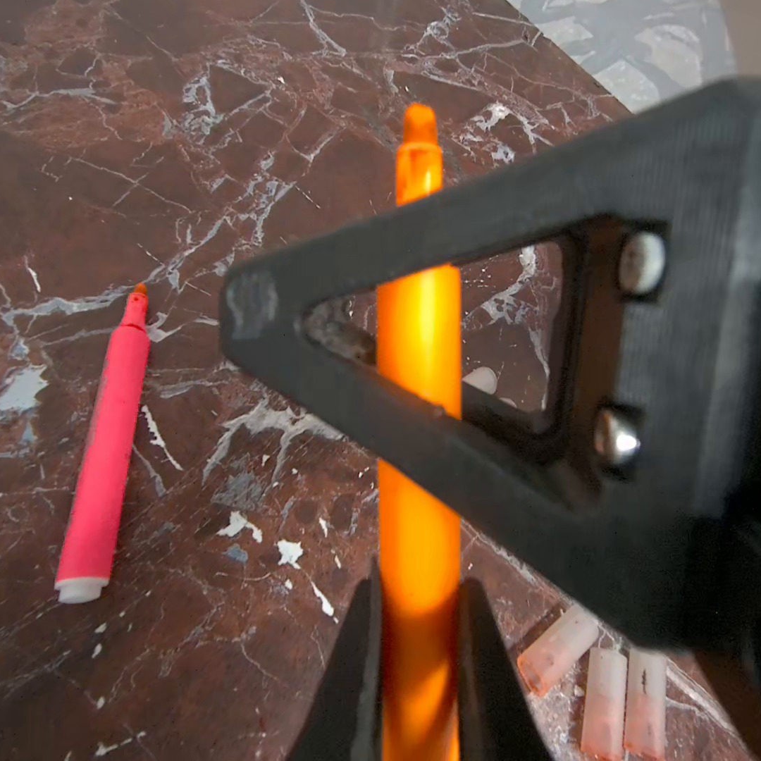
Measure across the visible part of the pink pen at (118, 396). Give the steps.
Actual size ≈ 12.2 cm
Opposite edges: (78, 602), (141, 284)
Size in pixels = √((141 − 78)² + (602 − 284)²) = 324 px
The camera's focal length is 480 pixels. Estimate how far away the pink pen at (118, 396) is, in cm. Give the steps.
Depth = focal length × actual size ÷ size in pixels = 480 × 12.2 ÷ 324 = 18.1 cm
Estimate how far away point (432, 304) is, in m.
0.088
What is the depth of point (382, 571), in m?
0.089
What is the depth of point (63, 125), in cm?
26.2
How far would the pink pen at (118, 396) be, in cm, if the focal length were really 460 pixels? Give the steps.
Depth = focal length × actual size ÷ size in pixels = 460 × 12.2 ÷ 324 = 17.3 cm
